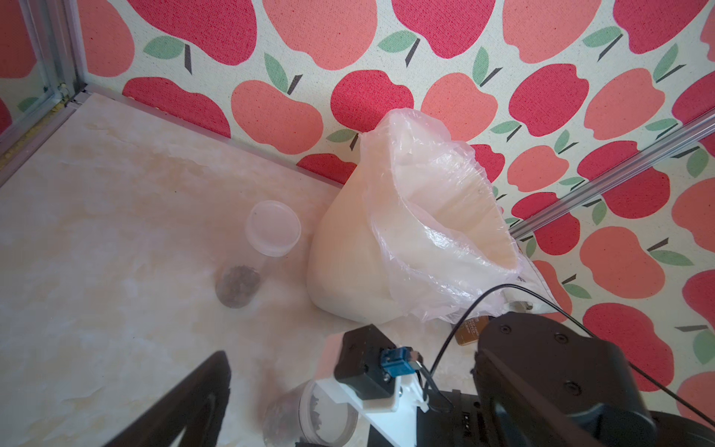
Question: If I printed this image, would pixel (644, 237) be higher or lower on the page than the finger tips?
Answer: Higher.

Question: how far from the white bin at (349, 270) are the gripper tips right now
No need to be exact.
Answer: 9 inches.

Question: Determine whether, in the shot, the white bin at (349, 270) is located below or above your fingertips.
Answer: Above.

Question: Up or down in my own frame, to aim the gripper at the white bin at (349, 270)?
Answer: Down.

